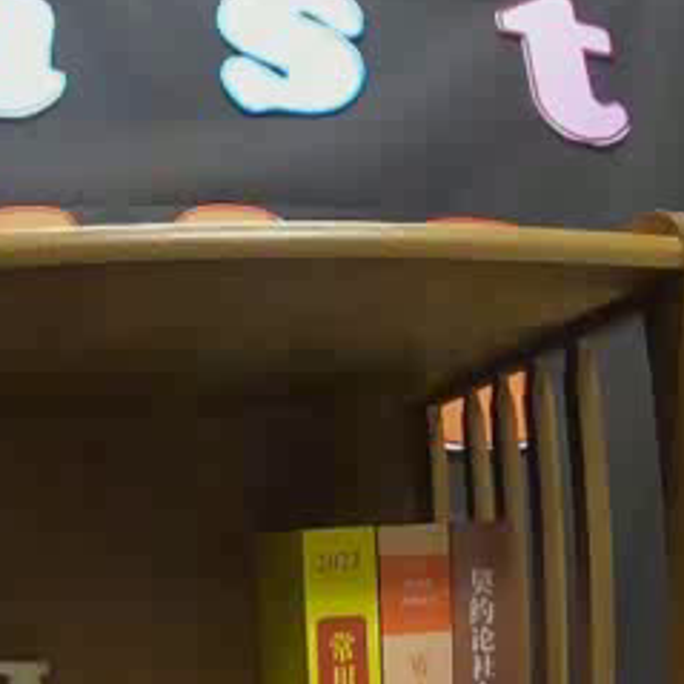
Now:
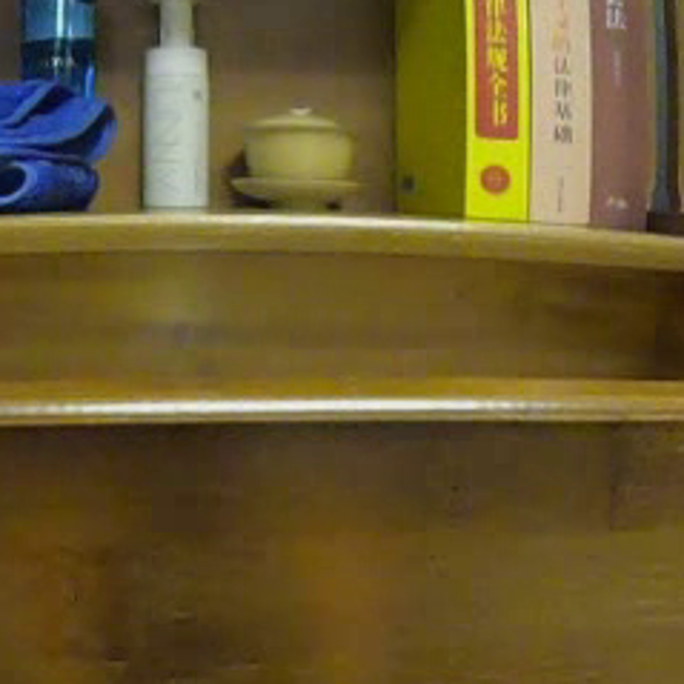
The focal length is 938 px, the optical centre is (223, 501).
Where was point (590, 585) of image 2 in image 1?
out of view
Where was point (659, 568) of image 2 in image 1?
out of view
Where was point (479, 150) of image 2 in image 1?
out of view
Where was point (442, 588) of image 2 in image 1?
out of view
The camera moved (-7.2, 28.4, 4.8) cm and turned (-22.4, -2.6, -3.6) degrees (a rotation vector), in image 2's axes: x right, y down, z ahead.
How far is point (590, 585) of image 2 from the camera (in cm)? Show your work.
Match in image 1: out of view, so can't triangulate
Depth by eye ≈ 14.2 cm
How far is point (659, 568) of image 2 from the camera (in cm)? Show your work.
Match in image 1: out of view, so can't triangulate
Depth by eye ≈ 14.1 cm
